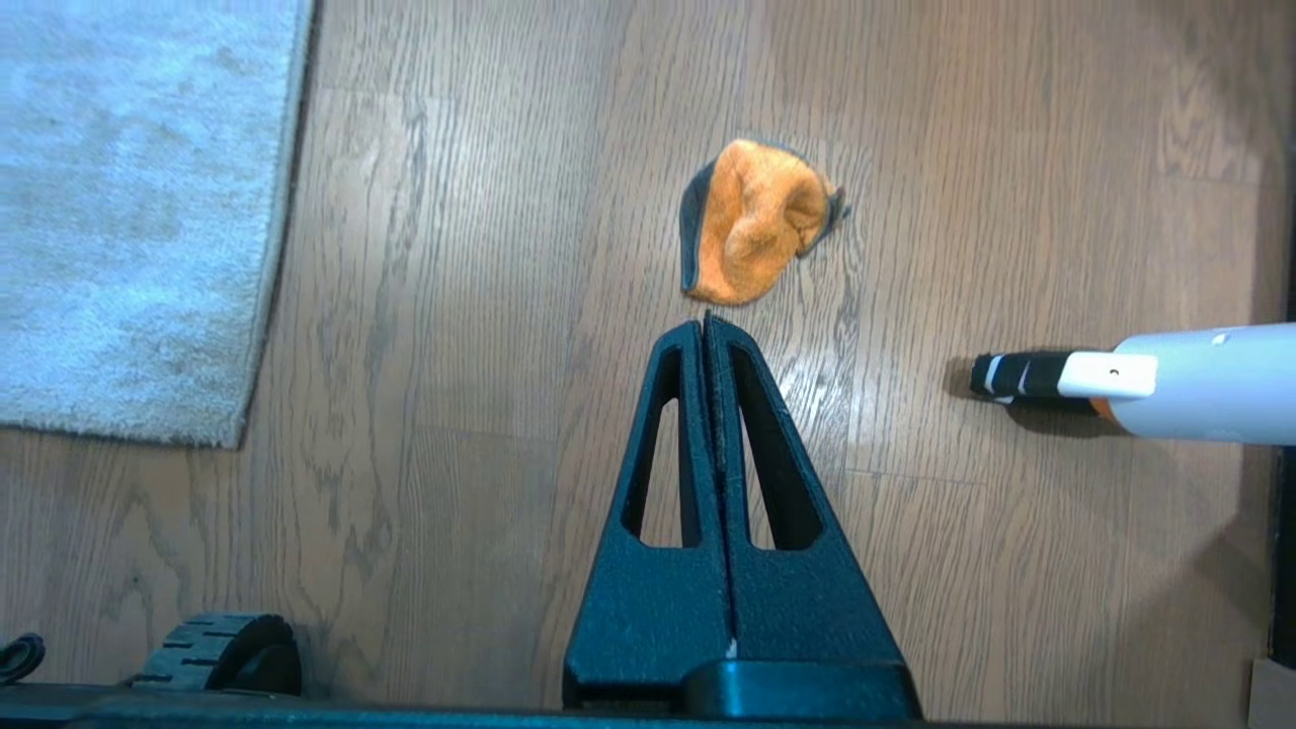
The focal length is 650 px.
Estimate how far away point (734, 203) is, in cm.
55.7
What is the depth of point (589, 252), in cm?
58.9
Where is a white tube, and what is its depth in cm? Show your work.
Position in the image: (1221, 398)
Edge pixels: (1202, 331), (1202, 439)
Size in the image = 439 - 331 = 108 px
Real size ≈ 7.4 cm
Distance = focal length * real size / size in the image = 650 * 7.4 / 108 = 44.5 cm
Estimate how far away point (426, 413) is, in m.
0.579
